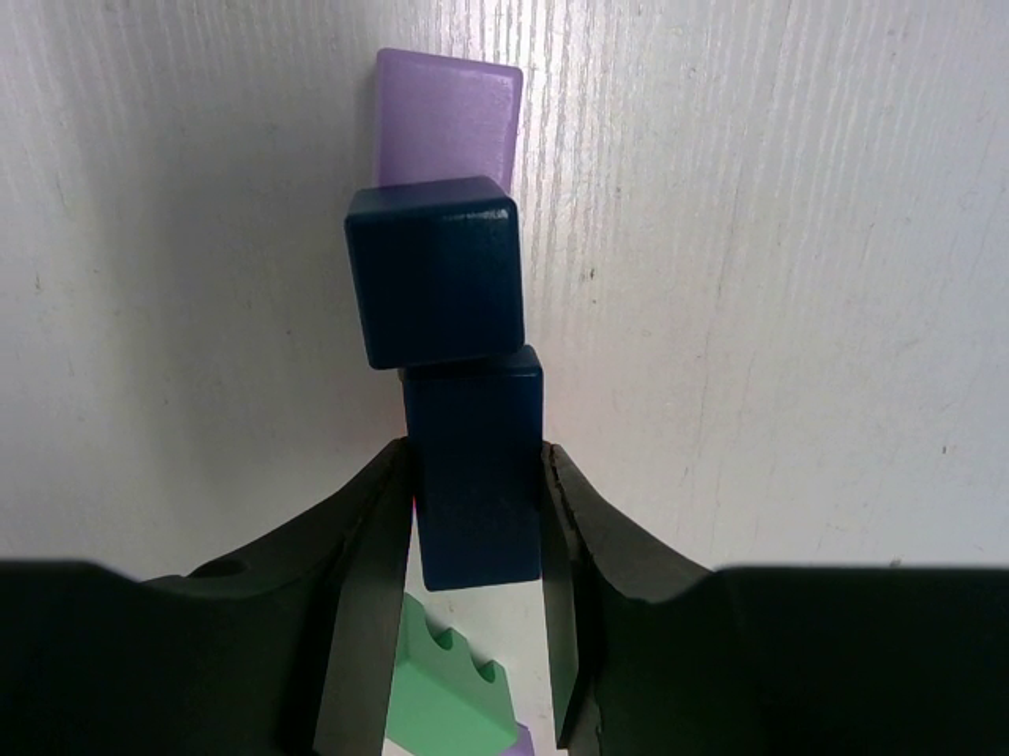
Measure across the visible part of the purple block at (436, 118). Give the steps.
Physical span ~ 2.8 cm
Edges: (379, 116), (517, 123)
Apparent span = sqrt((517 - 379)**2 + (123 - 116)**2) = 138 px
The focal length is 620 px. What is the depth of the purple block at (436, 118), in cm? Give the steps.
Distance = focal length * physical span / apparent span = 620 * 2.8 / 138 = 12.6 cm
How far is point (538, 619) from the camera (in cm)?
23.2
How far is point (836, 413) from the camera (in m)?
0.212
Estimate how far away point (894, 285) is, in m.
0.194
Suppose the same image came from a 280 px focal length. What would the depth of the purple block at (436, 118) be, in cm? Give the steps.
Distance = focal length * physical span / apparent span = 280 * 2.8 / 138 = 5.7 cm
